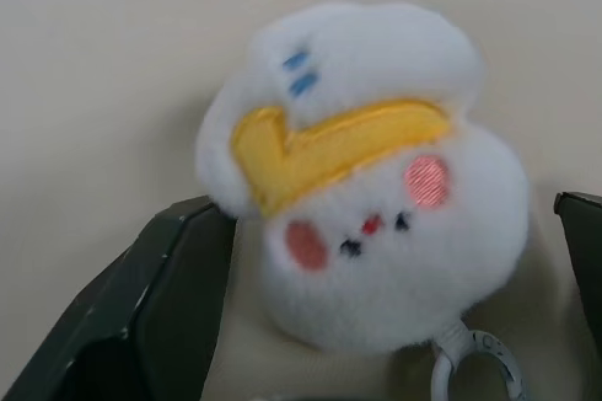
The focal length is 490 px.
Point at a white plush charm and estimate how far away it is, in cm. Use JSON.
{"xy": [361, 177], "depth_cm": 8.5}
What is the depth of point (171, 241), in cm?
7.2
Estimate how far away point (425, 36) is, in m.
0.10
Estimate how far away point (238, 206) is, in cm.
9.1
